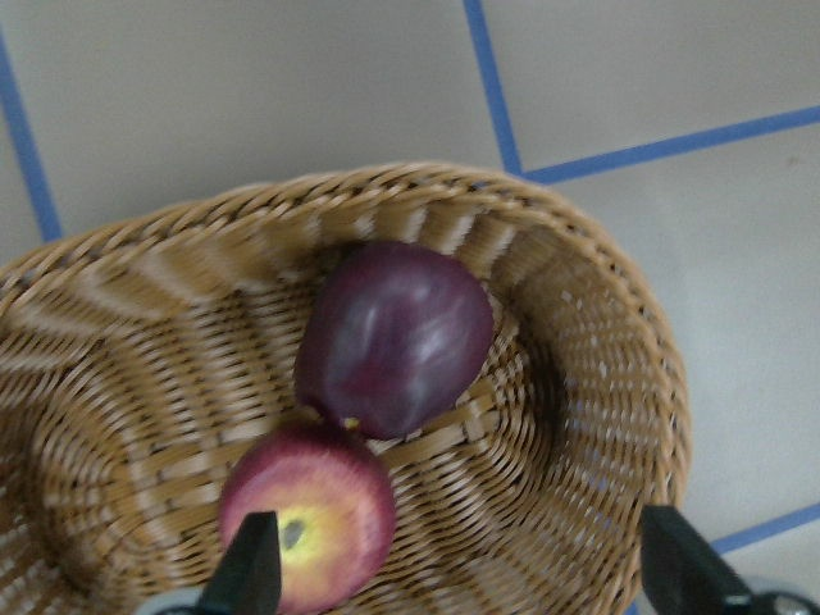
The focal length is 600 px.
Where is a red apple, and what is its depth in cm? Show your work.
Location: (311, 473)
Opposite edges: (253, 449), (368, 579)
Span in pixels = √((368 − 253)² + (579 − 449)²) = 174 px
Actual span ≈ 7.2 cm
Depth = focal length × actual span / span in pixels = 600 × 7.2 / 174 = 24.8 cm
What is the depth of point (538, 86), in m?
0.326
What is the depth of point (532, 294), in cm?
29.5
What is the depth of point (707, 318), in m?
0.346
